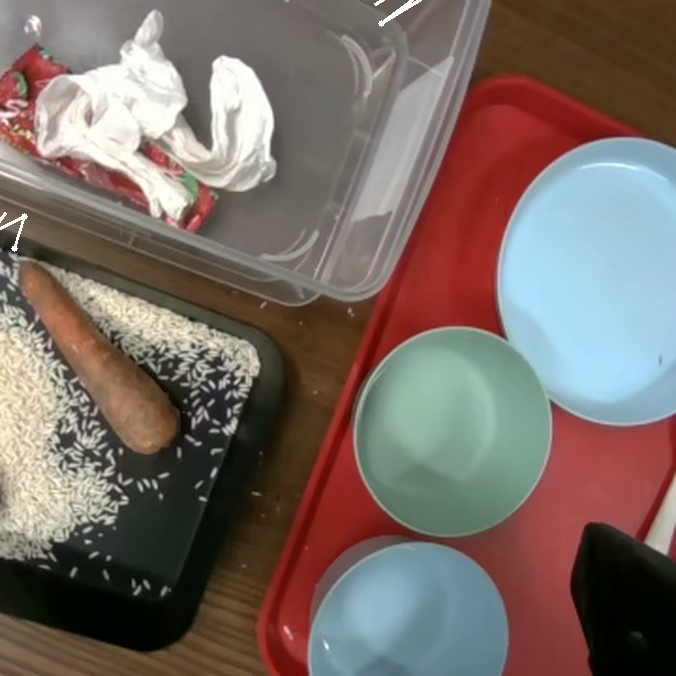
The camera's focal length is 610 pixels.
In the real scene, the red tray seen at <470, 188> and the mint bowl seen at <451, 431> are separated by 15.5 cm, point to point.
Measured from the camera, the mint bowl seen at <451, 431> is 38.8 cm away.
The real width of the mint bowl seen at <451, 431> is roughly 12.1 cm.
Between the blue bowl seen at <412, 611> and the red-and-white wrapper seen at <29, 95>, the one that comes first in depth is the red-and-white wrapper.
